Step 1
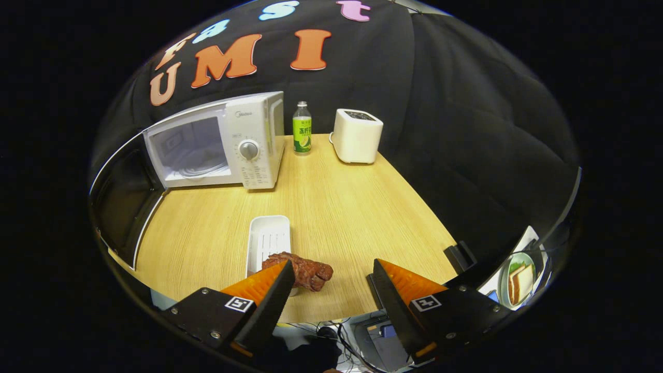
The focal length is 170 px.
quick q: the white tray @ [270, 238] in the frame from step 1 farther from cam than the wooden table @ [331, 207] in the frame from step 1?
no
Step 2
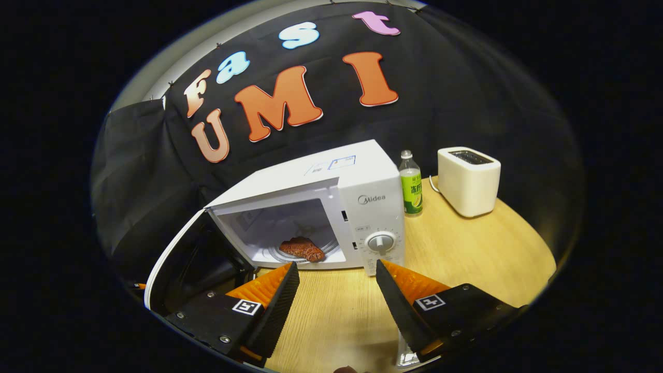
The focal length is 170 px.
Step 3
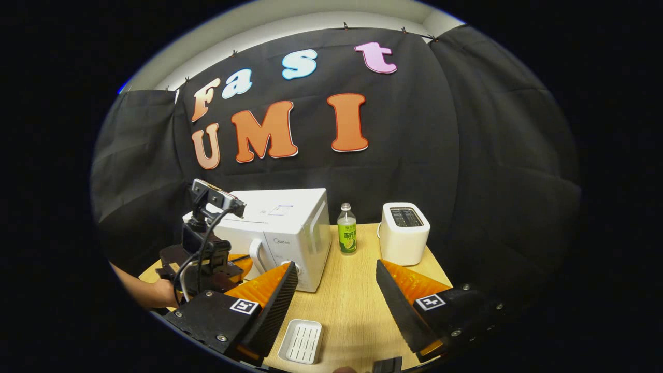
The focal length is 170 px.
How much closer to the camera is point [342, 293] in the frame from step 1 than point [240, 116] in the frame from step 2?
37.5 cm
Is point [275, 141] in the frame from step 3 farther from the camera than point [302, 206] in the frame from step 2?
yes
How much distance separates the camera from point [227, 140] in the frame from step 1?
26.0 cm
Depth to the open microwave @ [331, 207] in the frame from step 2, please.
21.2 cm
